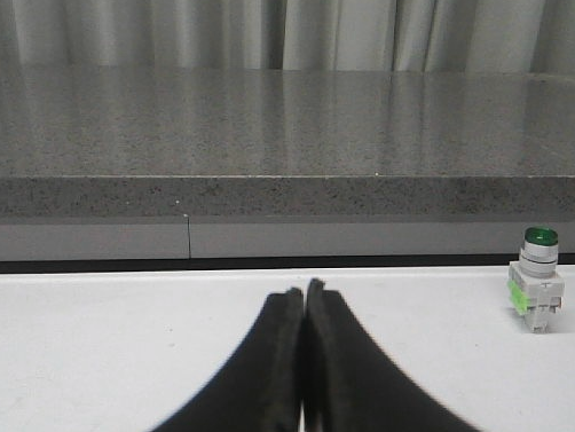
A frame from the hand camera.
Prompt: Out of the spot at pixel 1,394 and the spot at pixel 423,226, which one is the farther away?
Response: spot at pixel 423,226

Prompt: Need depth of the spot at pixel 211,324 from the camera. Give it in centimeters.
Response: 46.0

Prompt: The spot at pixel 183,300 or the spot at pixel 434,38: which one is farther away from the camera?
Response: spot at pixel 434,38

Prompt: Of the spot at pixel 467,71 and the spot at pixel 418,174, which lies nearer to the camera?
Response: spot at pixel 418,174

Prompt: How far is the spot at pixel 183,300 located from the spot at pixel 467,71, in centimeters?
Response: 84.4

Prompt: What's the straight distance from the spot at pixel 211,324 over to the spot at pixel 423,226, in centimeters?
Response: 22.5

Prompt: Any idea how far the spot at pixel 1,394 is from the spot at pixel 434,38, in centimeters?
Response: 96.7

